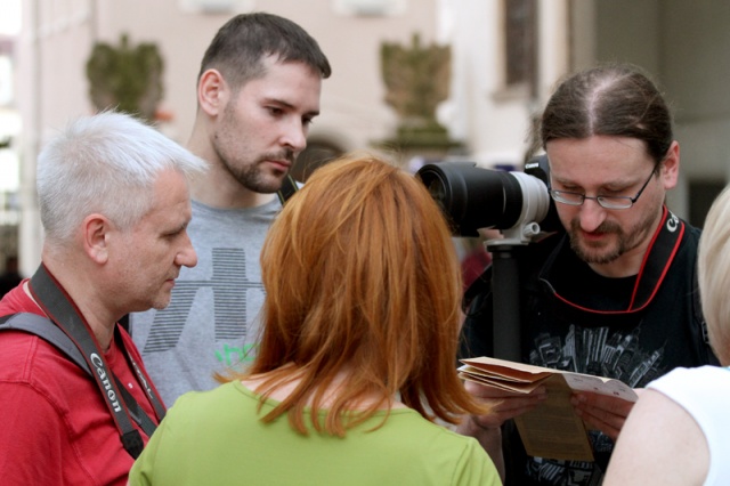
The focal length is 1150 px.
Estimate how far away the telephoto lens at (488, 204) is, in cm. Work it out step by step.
Opposite edges: (417, 175), (548, 171)
Actual span ≈ 28.7 cm
Apparent span = √((548 - 417)² + (175 - 171)²) = 131 px
Distance = focal length × actual span / apparent span = 1150 × 28.7 / 131 = 251.9 cm
